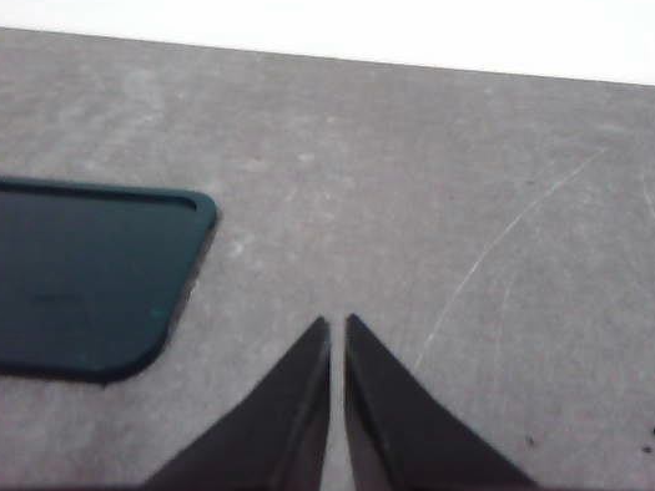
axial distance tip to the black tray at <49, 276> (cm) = 17.7
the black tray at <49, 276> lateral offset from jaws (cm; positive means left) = 16.0
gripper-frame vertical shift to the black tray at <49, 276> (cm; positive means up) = -8.2
